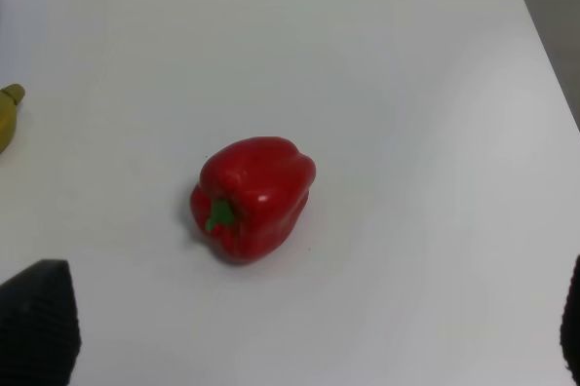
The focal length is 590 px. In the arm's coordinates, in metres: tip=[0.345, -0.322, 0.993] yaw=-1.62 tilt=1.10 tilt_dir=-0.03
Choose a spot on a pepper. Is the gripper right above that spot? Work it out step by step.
Pepper: at (250, 193)
Going straight down, the gripper lands: below the image
Gap right in the image: about -0.050 m
Gap up in the image: about 0.171 m
Image right, in the arm's axes = (cos(yaw), sin(yaw)) = (cos(-1.62), sin(-1.62)) = (-0.049, -0.999)
Image up, in the arm's axes = (-sin(yaw), cos(yaw)) = (0.999, -0.049)
Move = gap right * image right + gap up * image up = -0.050 * (-0.049, -0.999) + 0.171 * (0.999, -0.049) = (0.173, 0.042) m
Goal = tip + move = (0.345, -0.322) + (0.173, 0.042) = (0.518, -0.280) m
Length of the move = sqrt(0.173^2 + 0.042^2) = 0.178 m
Lined up (within 0.02 m)? 0.178 >= 0.02, so no
